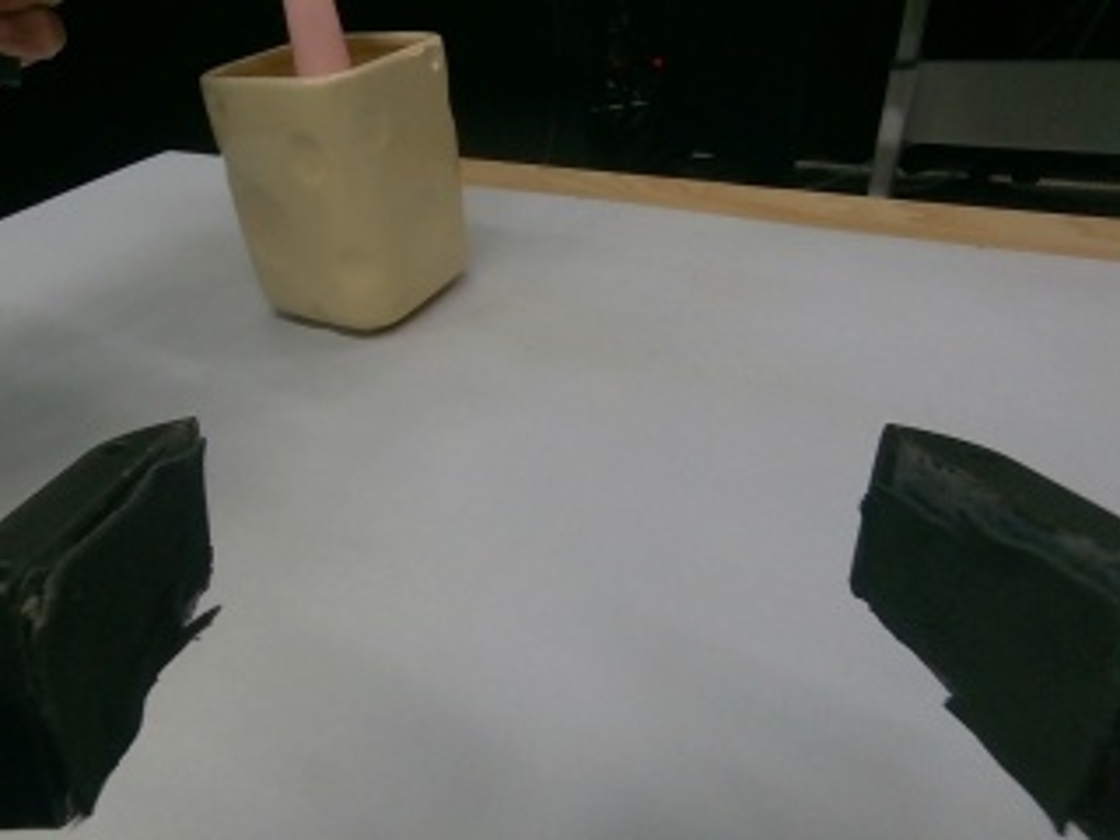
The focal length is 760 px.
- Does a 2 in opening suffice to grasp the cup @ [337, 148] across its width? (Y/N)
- N
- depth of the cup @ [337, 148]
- Looks like 289 mm.
